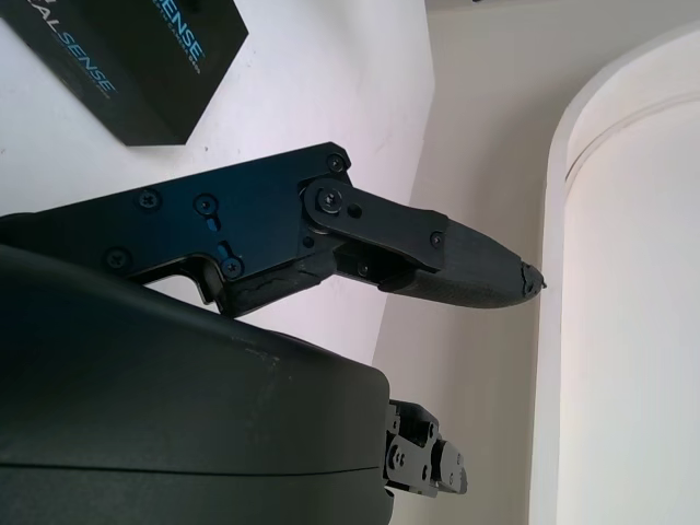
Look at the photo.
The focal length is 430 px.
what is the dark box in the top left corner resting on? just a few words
a white surface
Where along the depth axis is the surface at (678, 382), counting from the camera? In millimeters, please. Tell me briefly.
The surface at (678, 382) appears at a camera distance of 751 millimetres.
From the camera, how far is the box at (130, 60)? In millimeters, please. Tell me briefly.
The camera is separated from the box at (130, 60) by 188 millimetres.
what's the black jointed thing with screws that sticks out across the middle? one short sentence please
it's a finger of the robot's gripper.
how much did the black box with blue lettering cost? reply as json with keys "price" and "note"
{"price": null, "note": "can't tell the price from the photo"}
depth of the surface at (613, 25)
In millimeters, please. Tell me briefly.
Looking through the camera, the surface at (613, 25) is about 1132 millimetres away.
